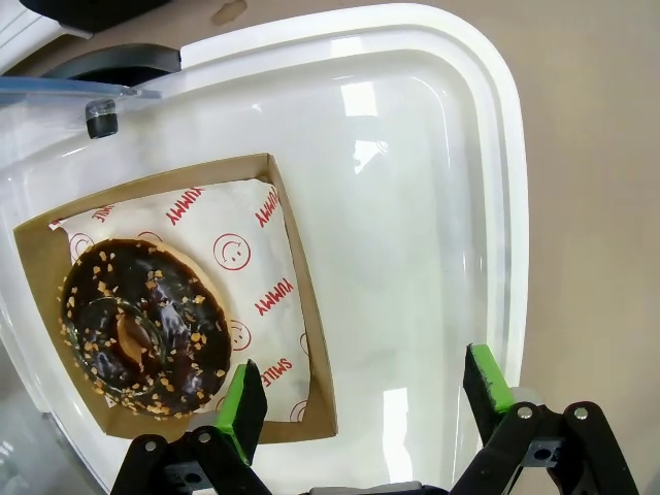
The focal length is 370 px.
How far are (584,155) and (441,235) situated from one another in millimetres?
88

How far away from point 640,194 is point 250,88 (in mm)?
210

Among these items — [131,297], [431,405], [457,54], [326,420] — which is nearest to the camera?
[457,54]

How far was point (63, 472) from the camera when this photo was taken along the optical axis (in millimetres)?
195

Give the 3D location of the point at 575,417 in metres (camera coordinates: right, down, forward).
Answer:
(0.069, 0.046, 0.081)

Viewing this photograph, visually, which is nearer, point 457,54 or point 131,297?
point 457,54

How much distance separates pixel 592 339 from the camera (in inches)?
7.20

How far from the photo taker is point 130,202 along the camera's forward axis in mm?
156

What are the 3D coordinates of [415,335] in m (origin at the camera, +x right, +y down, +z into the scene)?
(0.042, 0.040, 0.176)

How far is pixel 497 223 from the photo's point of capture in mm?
140

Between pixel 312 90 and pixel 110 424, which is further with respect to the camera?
pixel 110 424

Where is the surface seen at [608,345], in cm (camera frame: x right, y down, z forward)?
(17.7, 5.9, 18.5)

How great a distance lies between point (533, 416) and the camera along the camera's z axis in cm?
8.5

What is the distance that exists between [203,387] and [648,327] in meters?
0.27

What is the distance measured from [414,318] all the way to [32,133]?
208mm

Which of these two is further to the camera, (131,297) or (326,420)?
(326,420)

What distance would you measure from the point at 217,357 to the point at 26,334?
0.15 metres

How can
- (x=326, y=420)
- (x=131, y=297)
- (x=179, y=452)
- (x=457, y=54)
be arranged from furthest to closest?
(x=326, y=420) → (x=131, y=297) → (x=457, y=54) → (x=179, y=452)

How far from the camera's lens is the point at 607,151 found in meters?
0.15

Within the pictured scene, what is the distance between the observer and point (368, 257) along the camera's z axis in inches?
6.47

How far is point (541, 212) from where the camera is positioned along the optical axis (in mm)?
161

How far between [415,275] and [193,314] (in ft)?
0.33

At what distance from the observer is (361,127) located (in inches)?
5.75
